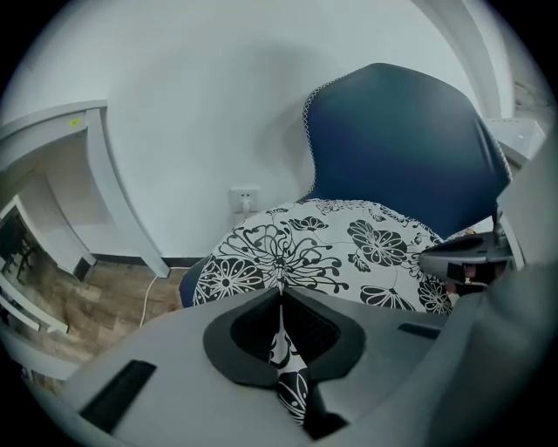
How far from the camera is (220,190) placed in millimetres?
376

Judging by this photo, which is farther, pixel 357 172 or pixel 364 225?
pixel 357 172

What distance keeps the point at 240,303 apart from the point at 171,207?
456 mm

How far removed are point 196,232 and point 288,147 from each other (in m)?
0.428

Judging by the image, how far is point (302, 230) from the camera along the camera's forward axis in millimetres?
172

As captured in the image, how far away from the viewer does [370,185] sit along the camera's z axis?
0.822ft

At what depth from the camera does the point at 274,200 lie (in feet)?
1.391

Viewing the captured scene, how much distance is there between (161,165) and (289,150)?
14.71 inches

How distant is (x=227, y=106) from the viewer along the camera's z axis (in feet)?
0.807

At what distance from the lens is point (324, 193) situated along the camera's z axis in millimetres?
333

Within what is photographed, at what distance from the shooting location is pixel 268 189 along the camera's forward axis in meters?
0.400

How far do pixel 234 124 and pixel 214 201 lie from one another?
232 millimetres

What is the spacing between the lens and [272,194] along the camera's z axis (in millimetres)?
412

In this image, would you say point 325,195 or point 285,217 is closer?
point 285,217

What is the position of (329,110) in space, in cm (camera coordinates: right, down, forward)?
(10.5, -23.9, 22.0)

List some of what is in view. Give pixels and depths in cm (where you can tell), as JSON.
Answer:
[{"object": "chair", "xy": [401, 140]}, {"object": "socket", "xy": [244, 199], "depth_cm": 40.6}]

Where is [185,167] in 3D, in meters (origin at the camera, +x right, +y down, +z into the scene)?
(-0.267, -0.157, 0.310)
